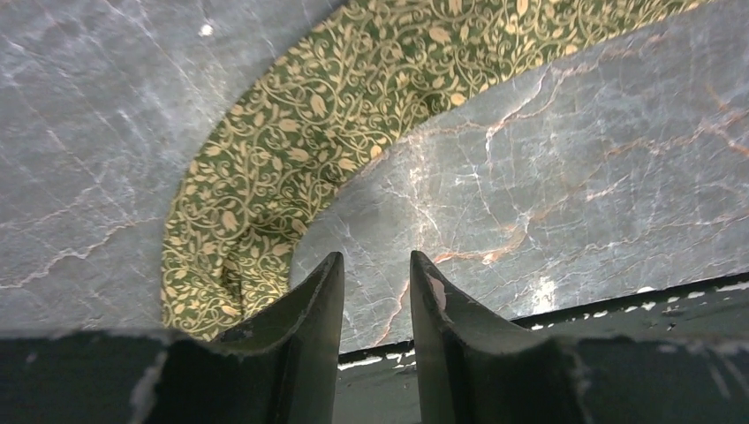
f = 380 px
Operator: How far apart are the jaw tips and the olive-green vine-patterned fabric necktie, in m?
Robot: 0.078 meters
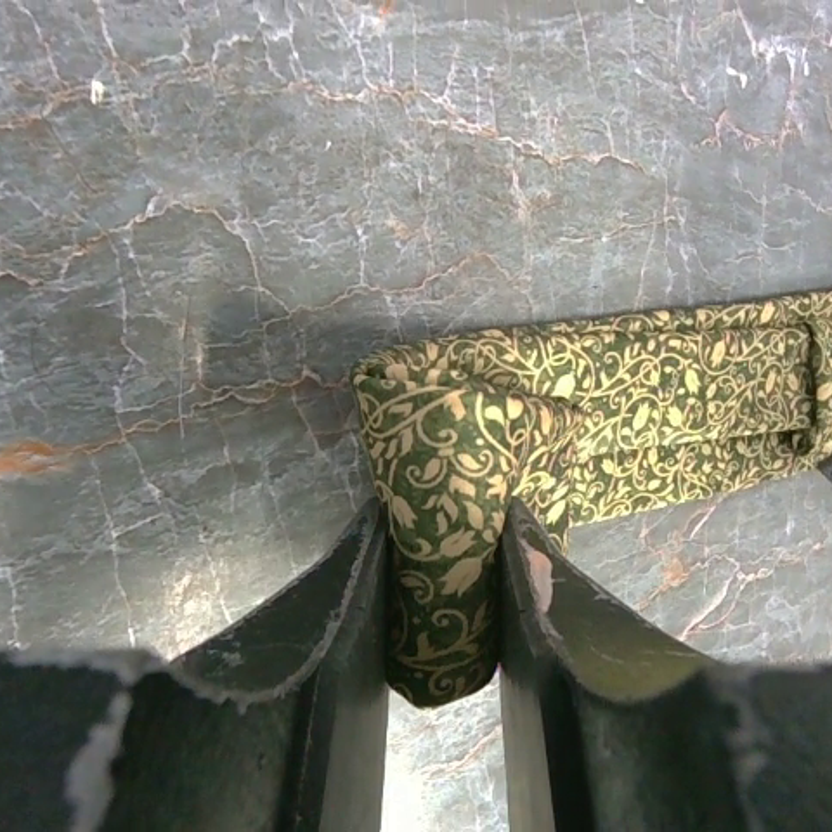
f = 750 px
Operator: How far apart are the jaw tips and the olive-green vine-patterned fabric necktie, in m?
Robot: 0.069 meters
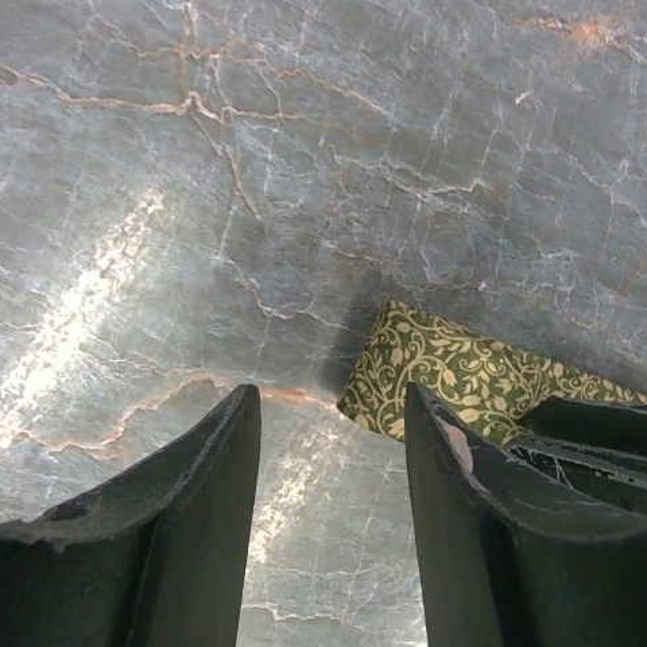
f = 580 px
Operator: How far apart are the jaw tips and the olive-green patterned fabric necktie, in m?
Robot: 0.061 meters
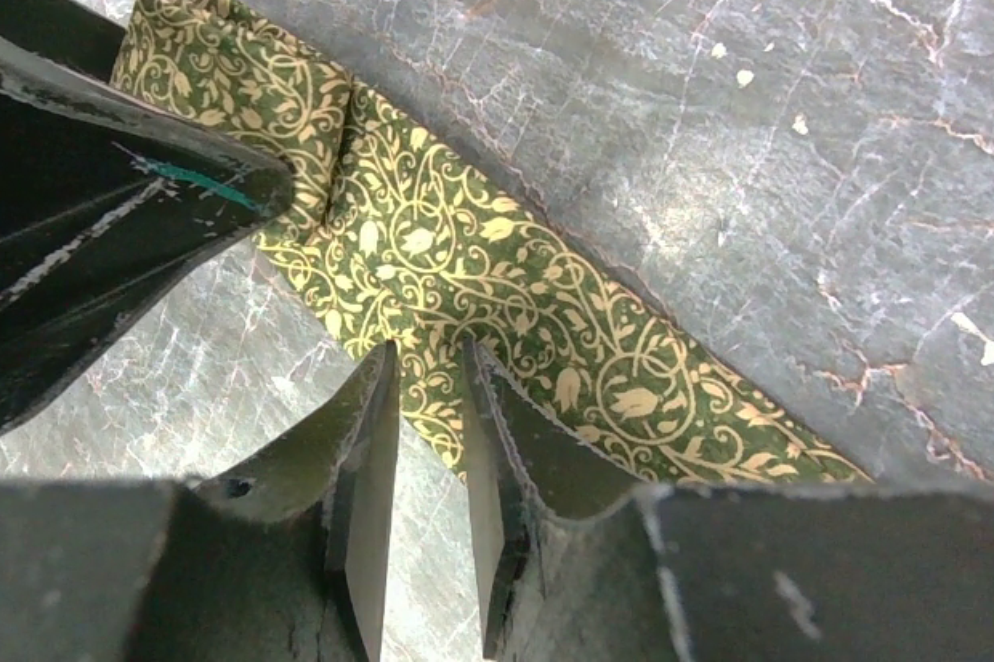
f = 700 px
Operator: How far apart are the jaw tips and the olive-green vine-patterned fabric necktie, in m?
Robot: 0.021 meters
